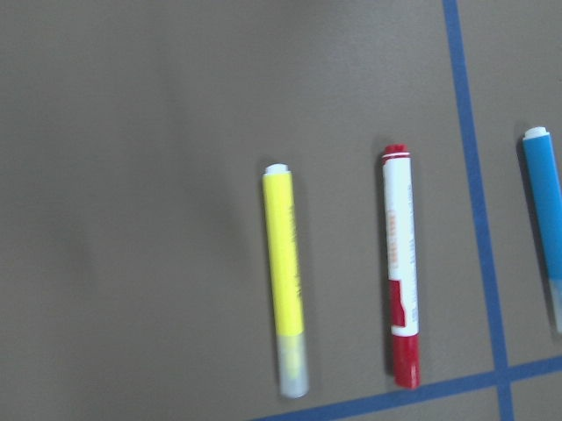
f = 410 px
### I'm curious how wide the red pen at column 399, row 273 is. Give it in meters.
My estimate is 0.016 meters.

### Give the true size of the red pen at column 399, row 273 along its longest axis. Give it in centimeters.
Around 14.2 centimeters long.

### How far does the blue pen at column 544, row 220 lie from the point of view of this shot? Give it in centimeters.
Maybe 24.7 centimeters.

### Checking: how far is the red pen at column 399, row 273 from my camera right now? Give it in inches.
The depth is 9.2 inches.

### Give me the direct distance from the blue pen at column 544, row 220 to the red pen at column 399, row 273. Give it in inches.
roughly 3.9 inches

